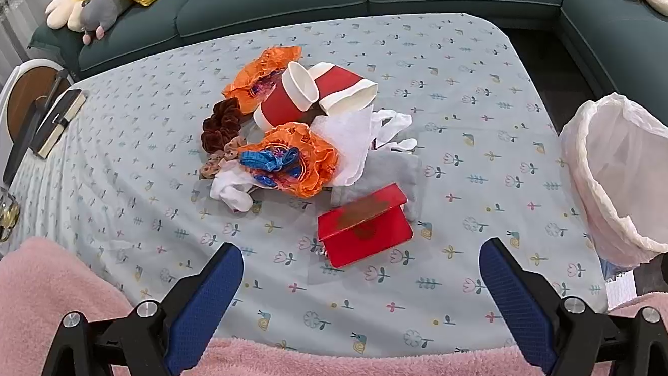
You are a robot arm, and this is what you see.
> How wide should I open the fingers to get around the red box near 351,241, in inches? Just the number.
2
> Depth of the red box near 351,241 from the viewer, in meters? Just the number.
0.31
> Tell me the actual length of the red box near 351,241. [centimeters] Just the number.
9
